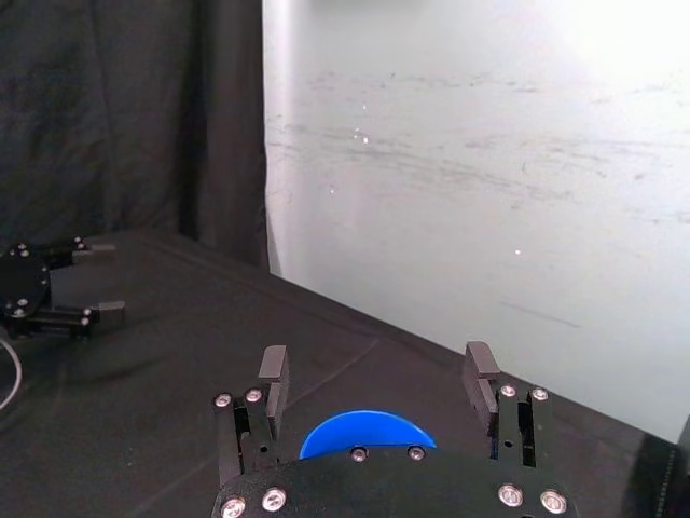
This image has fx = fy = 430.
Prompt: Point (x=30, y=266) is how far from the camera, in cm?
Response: 33.7

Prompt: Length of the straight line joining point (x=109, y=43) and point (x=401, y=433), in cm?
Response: 77.3

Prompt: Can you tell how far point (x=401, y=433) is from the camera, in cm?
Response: 21.1

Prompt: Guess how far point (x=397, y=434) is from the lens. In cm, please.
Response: 21.2

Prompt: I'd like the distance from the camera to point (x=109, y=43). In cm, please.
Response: 68.6

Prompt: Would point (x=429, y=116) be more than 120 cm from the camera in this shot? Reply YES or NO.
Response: NO.

